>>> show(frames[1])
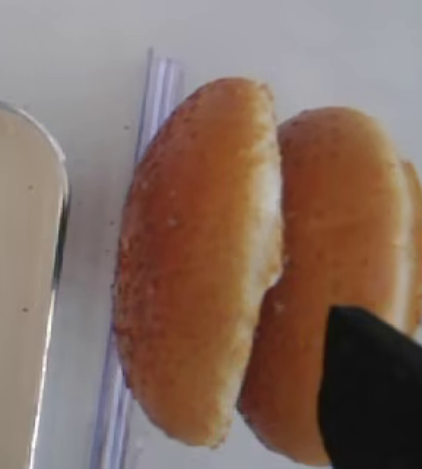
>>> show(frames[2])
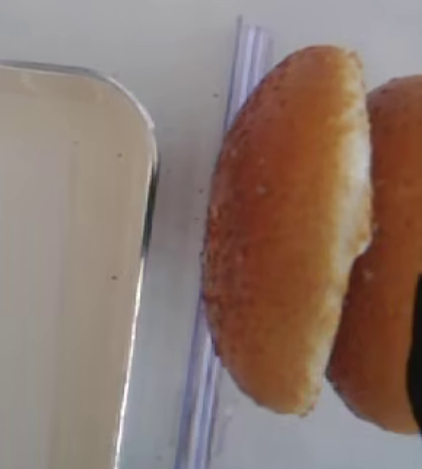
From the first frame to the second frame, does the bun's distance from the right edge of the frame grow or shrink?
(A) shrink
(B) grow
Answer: A
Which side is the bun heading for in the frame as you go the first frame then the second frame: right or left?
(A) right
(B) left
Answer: A
